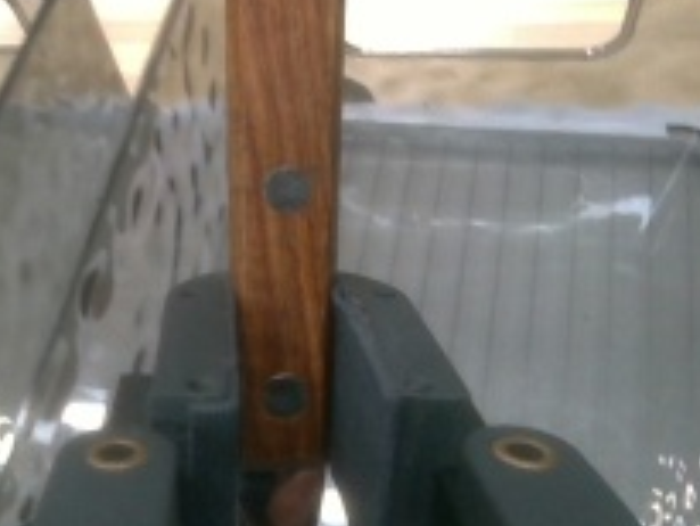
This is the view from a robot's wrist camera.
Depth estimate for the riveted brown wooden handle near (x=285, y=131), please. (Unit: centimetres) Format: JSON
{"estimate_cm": 8.1}
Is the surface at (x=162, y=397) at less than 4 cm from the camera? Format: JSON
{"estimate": false}
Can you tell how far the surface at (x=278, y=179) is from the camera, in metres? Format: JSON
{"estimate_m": 0.082}
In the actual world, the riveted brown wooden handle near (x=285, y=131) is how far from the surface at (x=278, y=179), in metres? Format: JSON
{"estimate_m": 0.005}
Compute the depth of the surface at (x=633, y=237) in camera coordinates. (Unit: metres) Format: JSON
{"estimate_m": 0.242}
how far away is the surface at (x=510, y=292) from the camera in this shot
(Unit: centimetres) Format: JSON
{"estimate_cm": 23.6}
